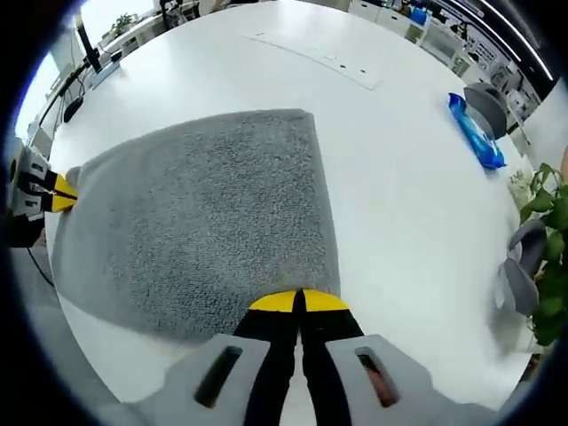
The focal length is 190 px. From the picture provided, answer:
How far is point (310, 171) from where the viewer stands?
5.43 inches

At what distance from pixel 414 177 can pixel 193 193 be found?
20.5 centimetres

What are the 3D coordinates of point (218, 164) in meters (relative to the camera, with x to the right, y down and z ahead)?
(-0.057, -0.033, 0.133)

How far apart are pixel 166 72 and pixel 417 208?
16.45 inches

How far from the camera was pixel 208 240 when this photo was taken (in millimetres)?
117

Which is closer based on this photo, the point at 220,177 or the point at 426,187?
the point at 220,177

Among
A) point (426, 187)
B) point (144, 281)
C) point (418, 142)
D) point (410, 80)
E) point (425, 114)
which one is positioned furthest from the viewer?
point (410, 80)

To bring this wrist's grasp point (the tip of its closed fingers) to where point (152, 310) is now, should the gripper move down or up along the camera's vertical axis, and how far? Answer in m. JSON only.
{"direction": "down", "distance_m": 0.023}

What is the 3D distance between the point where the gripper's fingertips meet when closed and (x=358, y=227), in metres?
0.058

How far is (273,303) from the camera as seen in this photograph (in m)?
0.090

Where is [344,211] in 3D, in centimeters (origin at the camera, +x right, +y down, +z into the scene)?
(4.1, 0.3, 14.6)

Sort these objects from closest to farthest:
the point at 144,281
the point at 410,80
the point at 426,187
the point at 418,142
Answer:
the point at 144,281
the point at 426,187
the point at 418,142
the point at 410,80

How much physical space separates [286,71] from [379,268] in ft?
0.837

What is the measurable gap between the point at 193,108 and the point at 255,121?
3.66 inches

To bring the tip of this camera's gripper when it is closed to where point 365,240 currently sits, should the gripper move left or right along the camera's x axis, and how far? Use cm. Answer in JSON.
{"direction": "right", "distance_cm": 4.5}

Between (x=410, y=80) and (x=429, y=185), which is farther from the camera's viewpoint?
(x=410, y=80)

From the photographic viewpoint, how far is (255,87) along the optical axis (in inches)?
7.41

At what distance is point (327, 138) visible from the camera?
0.554 feet

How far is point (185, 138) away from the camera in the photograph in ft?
0.456

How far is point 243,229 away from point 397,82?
32.6 cm

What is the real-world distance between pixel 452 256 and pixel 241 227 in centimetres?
20.7

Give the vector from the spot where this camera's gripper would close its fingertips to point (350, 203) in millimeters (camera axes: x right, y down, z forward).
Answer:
(35, -59, 22)

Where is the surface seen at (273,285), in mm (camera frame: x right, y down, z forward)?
(-13, 50, 112)

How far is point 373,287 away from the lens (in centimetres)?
12.8

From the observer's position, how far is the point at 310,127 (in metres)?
0.151

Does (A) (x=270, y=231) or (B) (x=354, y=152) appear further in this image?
(B) (x=354, y=152)

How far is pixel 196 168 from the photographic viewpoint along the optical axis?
131 mm
